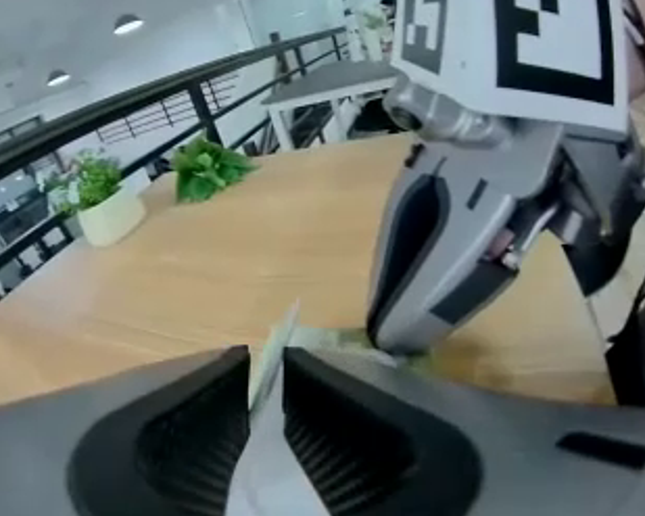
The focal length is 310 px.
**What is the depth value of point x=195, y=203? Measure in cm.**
55.4 centimetres

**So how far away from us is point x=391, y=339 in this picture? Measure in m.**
0.165 metres

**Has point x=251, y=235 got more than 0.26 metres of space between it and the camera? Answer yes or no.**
yes

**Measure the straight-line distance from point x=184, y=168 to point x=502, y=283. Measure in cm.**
57.2 centimetres

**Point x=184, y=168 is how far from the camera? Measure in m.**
0.556 metres

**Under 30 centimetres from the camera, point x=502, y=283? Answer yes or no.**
yes

